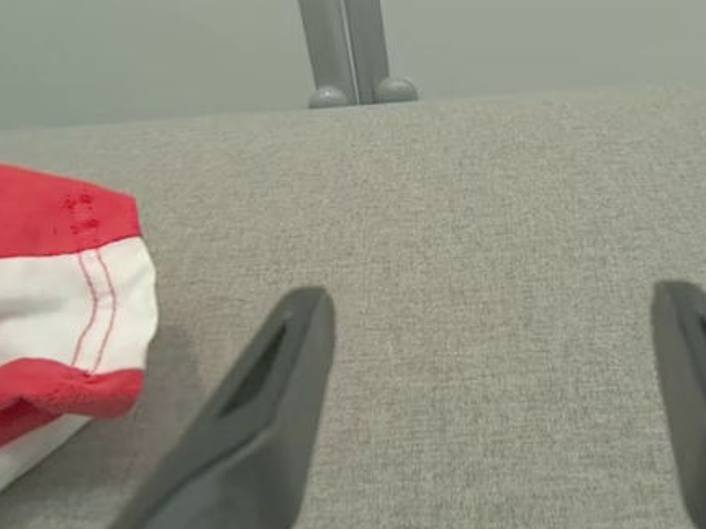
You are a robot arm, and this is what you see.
In camera coordinates, the spot at (628,515) has a depth of 20 centimeters.
The spot at (7,149) is at a depth of 44 centimeters.
The camera is separated from the spot at (515,202) by 32 centimeters.
The spot at (107,351) has a depth from the camera of 22 centimeters.
The distance between the lens and the spot at (89,402) is 21 centimeters.
